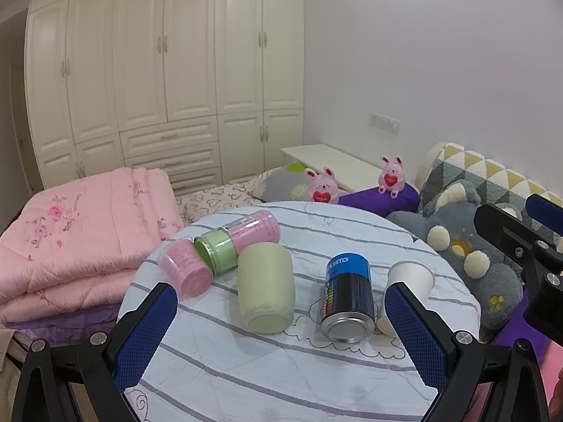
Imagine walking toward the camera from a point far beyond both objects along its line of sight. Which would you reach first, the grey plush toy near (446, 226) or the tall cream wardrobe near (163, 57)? the tall cream wardrobe
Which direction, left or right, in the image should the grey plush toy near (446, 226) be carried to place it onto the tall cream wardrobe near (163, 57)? left
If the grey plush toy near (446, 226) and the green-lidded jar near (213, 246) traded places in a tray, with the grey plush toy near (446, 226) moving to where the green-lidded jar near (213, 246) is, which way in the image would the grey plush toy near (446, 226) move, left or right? left
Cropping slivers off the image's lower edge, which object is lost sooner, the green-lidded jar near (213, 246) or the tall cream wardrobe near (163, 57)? the green-lidded jar
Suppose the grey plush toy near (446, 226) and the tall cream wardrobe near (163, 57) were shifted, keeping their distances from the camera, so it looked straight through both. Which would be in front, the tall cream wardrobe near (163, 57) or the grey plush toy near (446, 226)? the grey plush toy
